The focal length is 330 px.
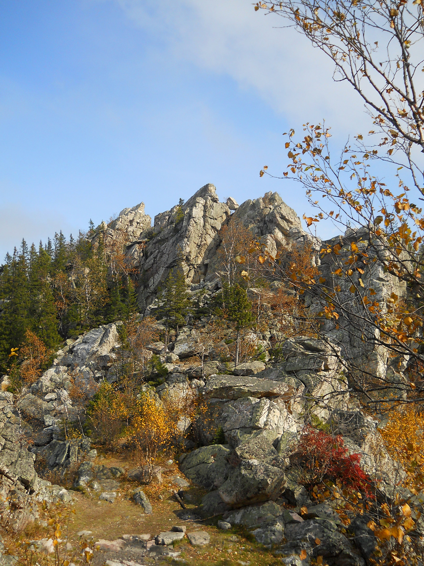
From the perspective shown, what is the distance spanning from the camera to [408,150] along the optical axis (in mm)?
4824

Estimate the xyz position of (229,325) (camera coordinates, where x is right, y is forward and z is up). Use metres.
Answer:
(1.90, 35.59, -4.60)

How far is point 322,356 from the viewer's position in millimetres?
20641

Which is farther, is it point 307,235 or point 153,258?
point 153,258

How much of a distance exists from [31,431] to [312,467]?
22.4 metres

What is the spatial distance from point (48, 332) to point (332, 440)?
136 ft

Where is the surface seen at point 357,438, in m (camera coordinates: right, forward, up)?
(6.39, 14.45, -6.85)

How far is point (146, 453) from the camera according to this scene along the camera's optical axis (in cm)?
1567

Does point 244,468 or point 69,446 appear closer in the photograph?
point 244,468

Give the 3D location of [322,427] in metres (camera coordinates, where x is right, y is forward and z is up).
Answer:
(5.55, 16.55, -7.30)

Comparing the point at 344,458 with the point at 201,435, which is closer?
the point at 344,458

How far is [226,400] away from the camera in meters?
18.5

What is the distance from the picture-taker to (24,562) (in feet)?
21.1

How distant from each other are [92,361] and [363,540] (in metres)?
32.2

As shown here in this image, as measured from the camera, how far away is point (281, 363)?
21.3 metres

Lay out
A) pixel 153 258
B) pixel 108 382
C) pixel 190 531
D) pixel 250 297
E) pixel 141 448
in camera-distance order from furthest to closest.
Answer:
pixel 153 258
pixel 250 297
pixel 108 382
pixel 141 448
pixel 190 531

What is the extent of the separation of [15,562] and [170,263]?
2034 inches

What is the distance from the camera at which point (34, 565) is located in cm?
654

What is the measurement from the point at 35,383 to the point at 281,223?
42054 mm

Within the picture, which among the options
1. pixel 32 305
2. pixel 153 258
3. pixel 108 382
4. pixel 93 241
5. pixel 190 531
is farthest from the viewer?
pixel 93 241

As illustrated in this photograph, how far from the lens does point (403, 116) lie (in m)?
4.88

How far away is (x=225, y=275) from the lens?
163ft

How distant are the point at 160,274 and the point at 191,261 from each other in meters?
5.93
